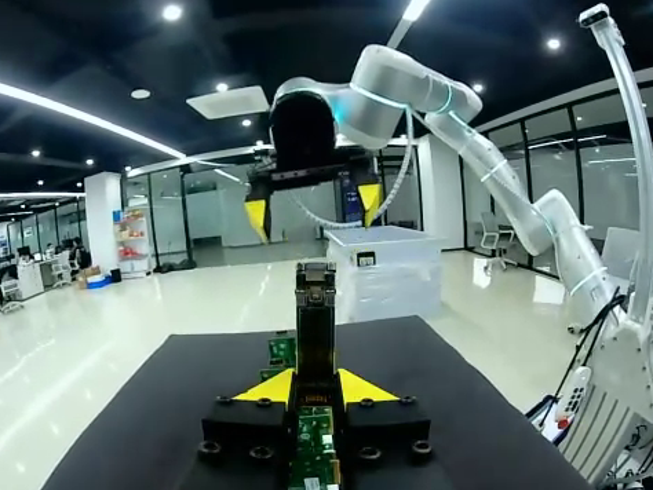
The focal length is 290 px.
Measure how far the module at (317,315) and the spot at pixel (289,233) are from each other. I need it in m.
about 5.42 meters
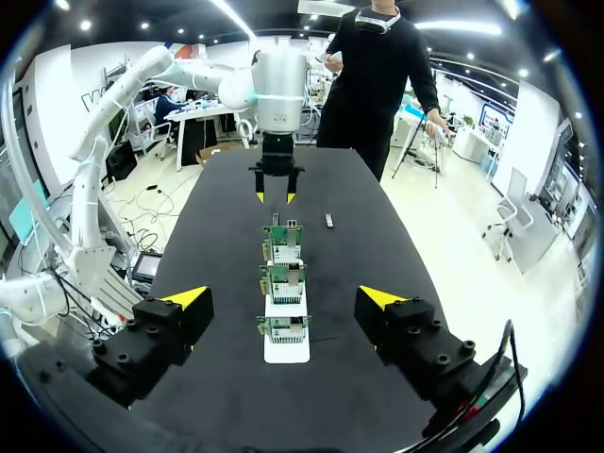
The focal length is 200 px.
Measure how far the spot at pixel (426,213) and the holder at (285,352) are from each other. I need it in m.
about 2.06 meters
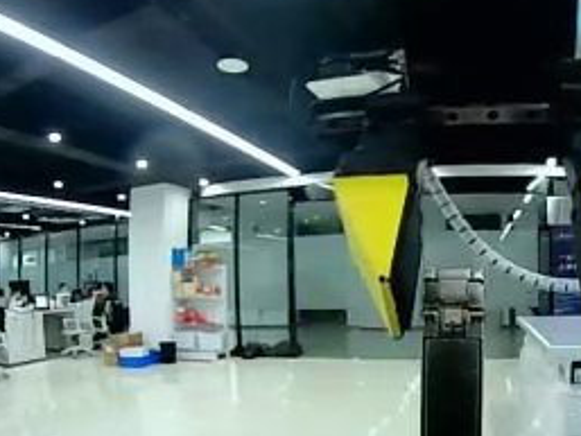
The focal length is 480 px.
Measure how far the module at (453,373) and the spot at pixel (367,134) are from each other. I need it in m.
about 0.10 meters
